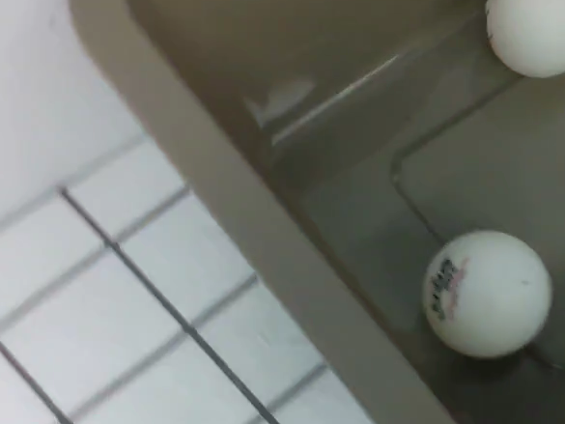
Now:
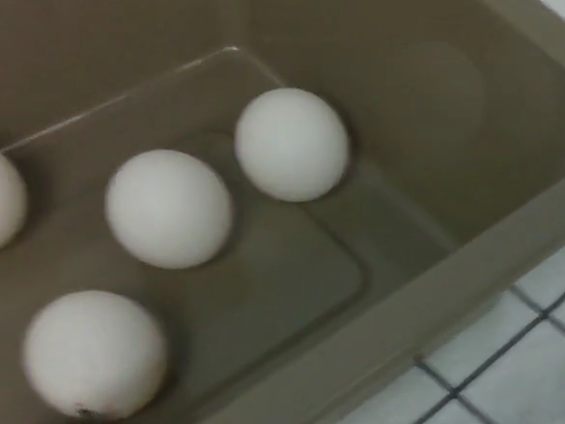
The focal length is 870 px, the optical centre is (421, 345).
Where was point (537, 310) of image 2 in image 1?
out of view
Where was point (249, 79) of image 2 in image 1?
out of view
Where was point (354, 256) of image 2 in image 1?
out of view
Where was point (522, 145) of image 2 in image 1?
out of view
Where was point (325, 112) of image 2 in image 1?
out of view
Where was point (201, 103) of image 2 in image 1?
out of view
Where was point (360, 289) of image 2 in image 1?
out of view
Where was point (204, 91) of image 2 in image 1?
out of view
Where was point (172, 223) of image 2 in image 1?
out of view
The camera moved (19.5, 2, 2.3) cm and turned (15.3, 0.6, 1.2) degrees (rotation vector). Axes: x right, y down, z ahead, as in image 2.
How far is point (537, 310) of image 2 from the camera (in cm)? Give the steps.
Same point in image 1: out of view, so can't triangulate
Depth by eye ≈ 31.5 cm
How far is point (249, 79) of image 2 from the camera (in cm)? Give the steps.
Same point in image 1: out of view, so can't triangulate
Depth by eye ≈ 36.5 cm
